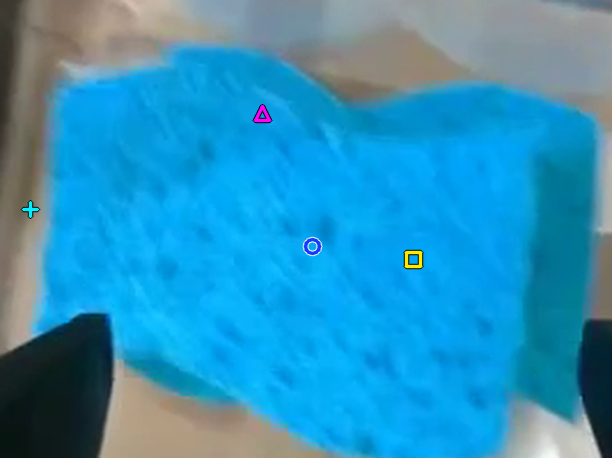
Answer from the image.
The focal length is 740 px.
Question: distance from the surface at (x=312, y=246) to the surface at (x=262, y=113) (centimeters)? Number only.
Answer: 3.0

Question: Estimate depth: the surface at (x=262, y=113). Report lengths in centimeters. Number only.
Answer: 15.5

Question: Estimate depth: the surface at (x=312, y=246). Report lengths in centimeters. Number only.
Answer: 15.5

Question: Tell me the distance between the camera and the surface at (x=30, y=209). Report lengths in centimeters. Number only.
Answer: 22.3

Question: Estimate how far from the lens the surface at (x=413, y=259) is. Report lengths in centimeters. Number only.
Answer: 15.1

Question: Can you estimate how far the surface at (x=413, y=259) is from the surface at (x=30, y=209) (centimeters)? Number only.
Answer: 12.8

